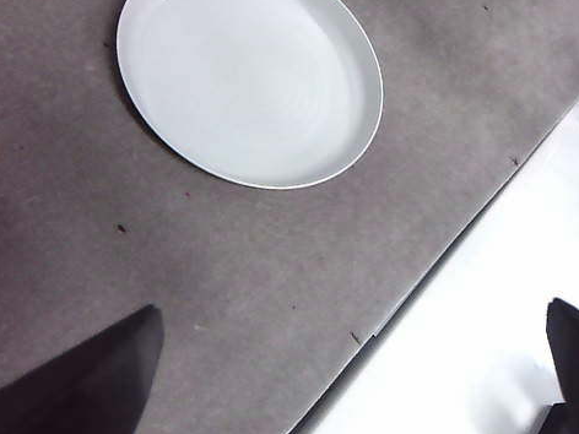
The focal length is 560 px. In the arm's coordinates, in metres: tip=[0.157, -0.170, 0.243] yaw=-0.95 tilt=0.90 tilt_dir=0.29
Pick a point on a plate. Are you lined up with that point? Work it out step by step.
Plate: at (250, 69)
Going straight down, the gripper lands at: (202, 412)
Offset right in the image ~ 0.003 m
Offset up in the image ~ 0.225 m
Image right, in the arm's axes = (cos(yaw), sin(yaw)) = (cos(-0.95), sin(-0.95)) = (0.582, -0.813)
Image up, in the arm's axes = (-sin(yaw), cos(yaw)) = (0.813, 0.582)
Move = offset right * image right + offset up * image up = 0.003 * (0.582, -0.813) + 0.225 * (0.813, 0.582) = (0.185, 0.129) m
Goal = tip + move = (0.157, -0.170) + (0.185, 0.129) = (0.342, -0.041) m
Distance to move = sqrt(0.185**2 + 0.129**2) = 0.226 m
Lined up (within 0.02 m)? 0.226 >= 0.02, so no
